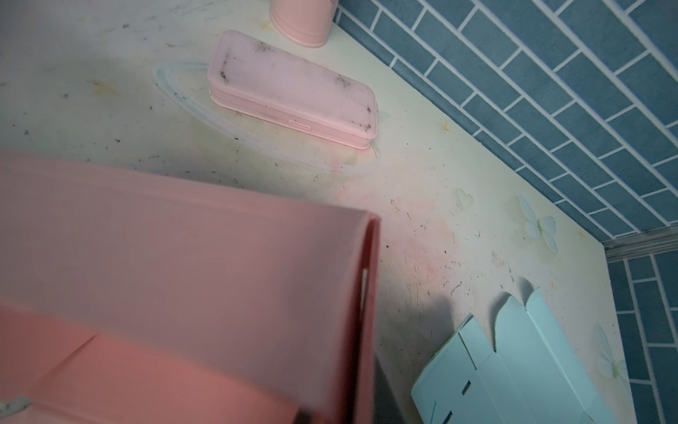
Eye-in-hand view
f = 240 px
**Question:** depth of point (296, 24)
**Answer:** 34.1 centimetres

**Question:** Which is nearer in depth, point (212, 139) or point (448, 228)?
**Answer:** Point (212, 139)

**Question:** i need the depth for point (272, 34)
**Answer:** 34.8 centimetres

